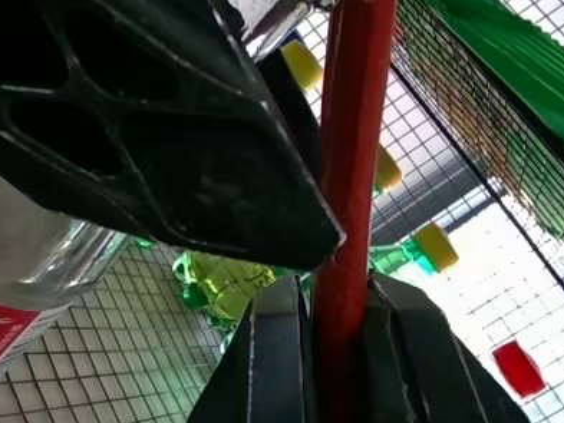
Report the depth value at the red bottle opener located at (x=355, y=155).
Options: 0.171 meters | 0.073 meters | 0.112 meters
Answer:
0.073 meters
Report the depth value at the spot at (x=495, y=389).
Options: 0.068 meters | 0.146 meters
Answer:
0.068 meters
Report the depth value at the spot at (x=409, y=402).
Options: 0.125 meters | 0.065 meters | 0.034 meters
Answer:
0.065 meters
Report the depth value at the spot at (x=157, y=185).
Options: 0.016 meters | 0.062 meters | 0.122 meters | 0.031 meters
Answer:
0.062 meters
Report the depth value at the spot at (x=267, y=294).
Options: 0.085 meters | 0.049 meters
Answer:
0.085 meters
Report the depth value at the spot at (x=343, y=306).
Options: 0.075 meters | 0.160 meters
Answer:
0.075 meters
